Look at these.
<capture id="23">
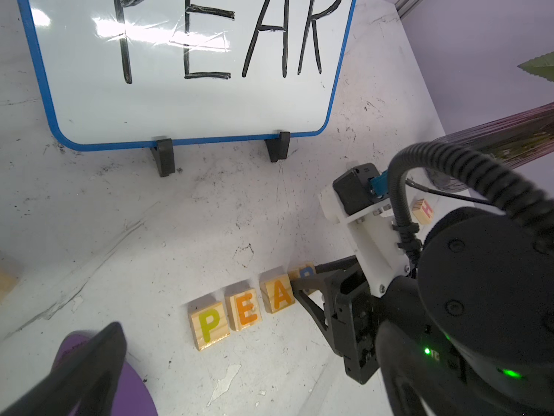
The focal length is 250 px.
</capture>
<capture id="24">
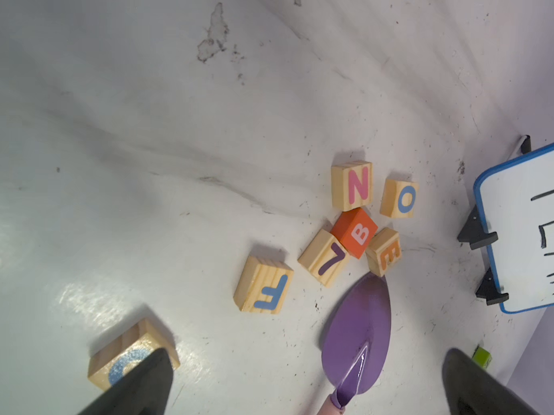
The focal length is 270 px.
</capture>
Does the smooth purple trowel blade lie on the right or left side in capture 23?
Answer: left
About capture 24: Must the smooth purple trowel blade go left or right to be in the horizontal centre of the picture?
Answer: left
